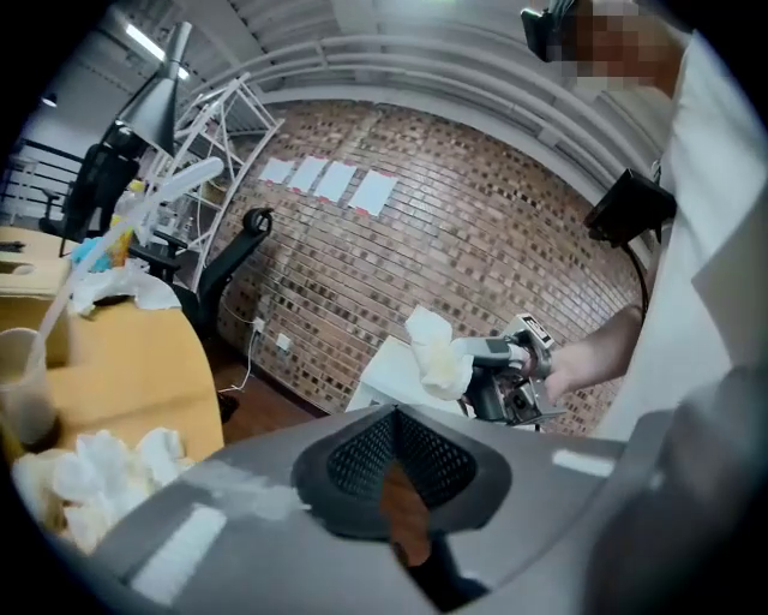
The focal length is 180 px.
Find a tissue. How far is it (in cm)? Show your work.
Position in the image: (444, 364)
Opposite edges: (415, 359), (463, 346)
Size in pixels = √((463 - 415)² + (359 - 346)²) = 50 px
Real size ≈ 5.6 cm
Distance from the camera = focal length · real size / size in pixels = 180 · 5.6 / 50 = 20.2 cm
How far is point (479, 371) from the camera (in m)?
0.20
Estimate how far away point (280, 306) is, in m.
1.12
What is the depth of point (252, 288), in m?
1.15
